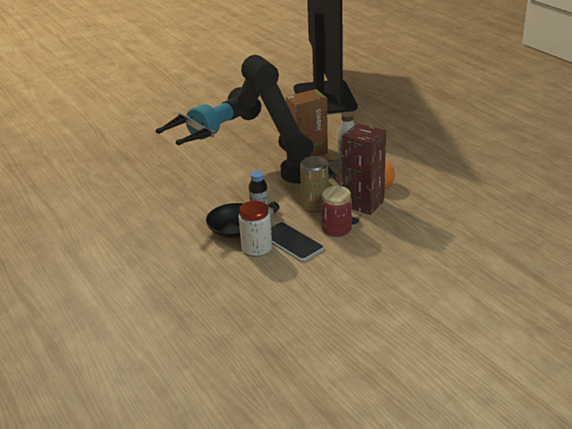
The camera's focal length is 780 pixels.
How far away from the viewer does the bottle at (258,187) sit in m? ~1.84 meters
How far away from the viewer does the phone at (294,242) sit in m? ~1.77 meters
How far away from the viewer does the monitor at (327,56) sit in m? ~2.24 meters
